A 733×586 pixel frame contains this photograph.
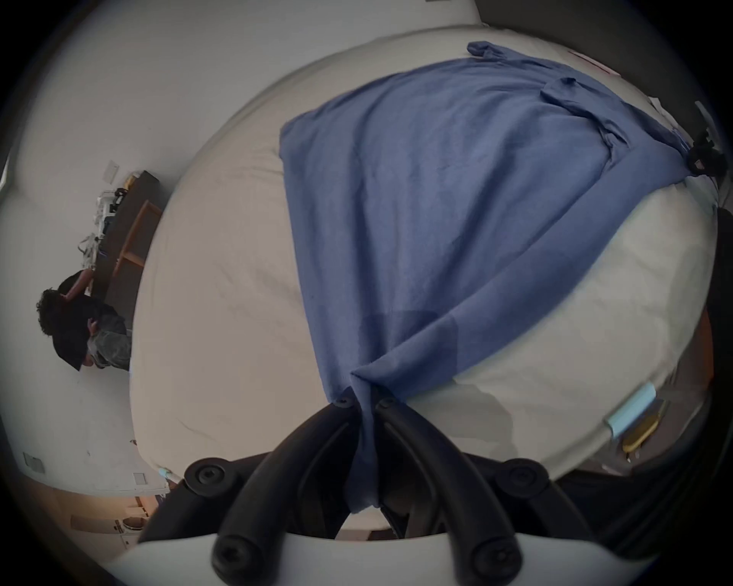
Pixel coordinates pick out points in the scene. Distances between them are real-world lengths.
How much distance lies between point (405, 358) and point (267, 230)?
0.638 feet

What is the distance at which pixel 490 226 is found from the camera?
14.5 cm

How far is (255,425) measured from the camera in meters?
0.153

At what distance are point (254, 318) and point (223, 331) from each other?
0.053 m

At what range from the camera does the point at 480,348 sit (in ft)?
0.463

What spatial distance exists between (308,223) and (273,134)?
330mm

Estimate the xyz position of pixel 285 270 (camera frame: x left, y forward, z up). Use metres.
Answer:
(0.074, 0.188, 0.021)

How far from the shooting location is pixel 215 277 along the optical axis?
23.6cm

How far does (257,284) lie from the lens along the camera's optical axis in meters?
0.198

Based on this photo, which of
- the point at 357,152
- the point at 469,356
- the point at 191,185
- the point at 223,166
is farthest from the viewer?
the point at 191,185

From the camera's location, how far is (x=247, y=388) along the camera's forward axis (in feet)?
0.546

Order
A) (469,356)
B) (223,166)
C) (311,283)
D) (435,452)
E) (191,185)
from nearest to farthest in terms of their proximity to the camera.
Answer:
1. (435,452)
2. (469,356)
3. (311,283)
4. (223,166)
5. (191,185)

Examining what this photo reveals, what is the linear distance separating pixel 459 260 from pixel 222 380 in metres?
0.249

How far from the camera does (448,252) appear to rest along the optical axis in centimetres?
14.9

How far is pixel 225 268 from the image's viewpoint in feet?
0.760

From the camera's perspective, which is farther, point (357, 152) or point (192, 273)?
point (192, 273)

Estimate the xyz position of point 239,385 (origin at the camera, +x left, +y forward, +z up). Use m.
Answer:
(0.121, 0.171, -0.087)

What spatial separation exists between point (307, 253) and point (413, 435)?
0.163m

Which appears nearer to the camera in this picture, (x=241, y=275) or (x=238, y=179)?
(x=241, y=275)

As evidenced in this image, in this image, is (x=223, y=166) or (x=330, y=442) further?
(x=223, y=166)

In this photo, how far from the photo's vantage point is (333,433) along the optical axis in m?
0.070

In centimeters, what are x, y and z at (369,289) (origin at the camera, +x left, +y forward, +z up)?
(-0.2, 16.4, 0.3)

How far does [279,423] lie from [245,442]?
0.191ft
